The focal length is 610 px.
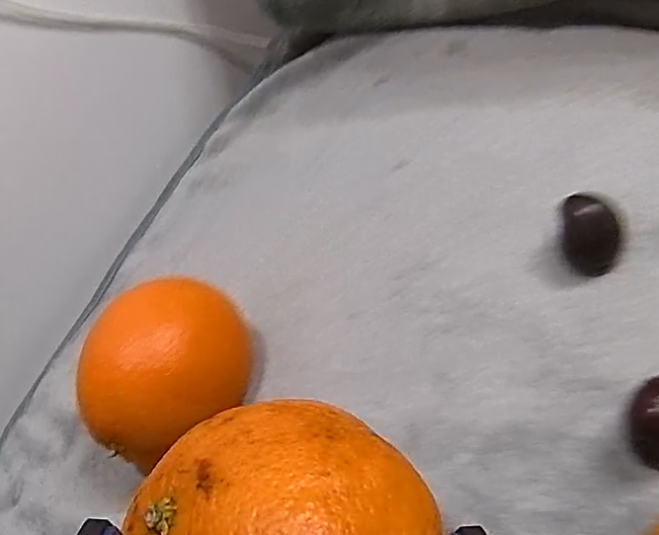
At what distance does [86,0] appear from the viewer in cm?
32.0

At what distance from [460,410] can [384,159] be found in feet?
0.445

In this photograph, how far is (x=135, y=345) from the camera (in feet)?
0.669

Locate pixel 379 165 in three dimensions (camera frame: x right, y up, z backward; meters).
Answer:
(0.023, 0.048, -0.280)

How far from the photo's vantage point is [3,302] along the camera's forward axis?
12.40 inches

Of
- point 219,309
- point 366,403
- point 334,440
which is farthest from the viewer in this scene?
point 219,309

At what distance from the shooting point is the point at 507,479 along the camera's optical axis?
162 mm

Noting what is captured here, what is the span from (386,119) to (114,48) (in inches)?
6.77

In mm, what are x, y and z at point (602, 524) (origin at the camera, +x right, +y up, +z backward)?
(74, -65, -140)

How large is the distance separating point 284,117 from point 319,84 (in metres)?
0.030

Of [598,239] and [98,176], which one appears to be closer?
[598,239]

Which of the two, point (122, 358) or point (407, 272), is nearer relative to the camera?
point (122, 358)

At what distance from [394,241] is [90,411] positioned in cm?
13.5

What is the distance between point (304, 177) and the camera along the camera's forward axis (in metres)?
0.303

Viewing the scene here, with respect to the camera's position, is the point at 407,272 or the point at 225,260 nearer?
the point at 407,272

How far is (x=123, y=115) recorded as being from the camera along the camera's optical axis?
1.158ft

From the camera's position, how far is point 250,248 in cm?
29.0

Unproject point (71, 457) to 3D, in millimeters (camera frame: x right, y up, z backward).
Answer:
(-122, -87, -260)

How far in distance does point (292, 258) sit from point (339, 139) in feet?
0.250

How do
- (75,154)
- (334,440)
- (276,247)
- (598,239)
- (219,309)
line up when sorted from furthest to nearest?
(75,154) → (276,247) → (219,309) → (598,239) → (334,440)

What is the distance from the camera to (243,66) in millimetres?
404

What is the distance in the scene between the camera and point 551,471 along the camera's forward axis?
15.7 cm

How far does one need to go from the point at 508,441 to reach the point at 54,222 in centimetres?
28.0
